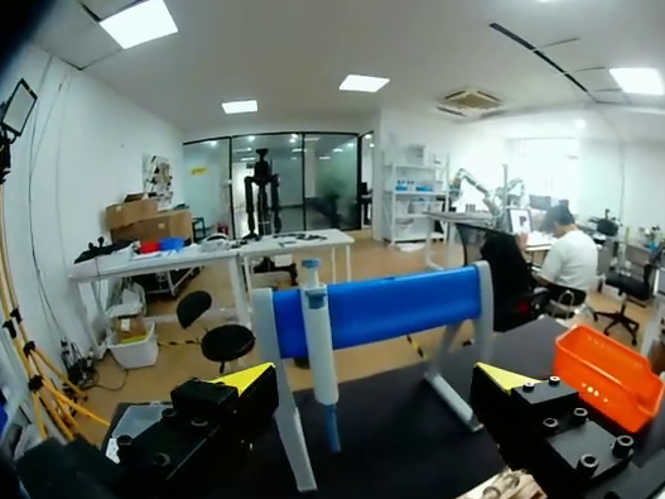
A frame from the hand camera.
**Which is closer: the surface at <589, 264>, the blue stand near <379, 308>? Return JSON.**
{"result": "blue stand near <379, 308>"}

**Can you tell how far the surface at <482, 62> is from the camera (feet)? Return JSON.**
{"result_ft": 6.8}

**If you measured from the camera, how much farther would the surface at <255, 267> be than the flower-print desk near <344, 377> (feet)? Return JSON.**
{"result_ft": null}

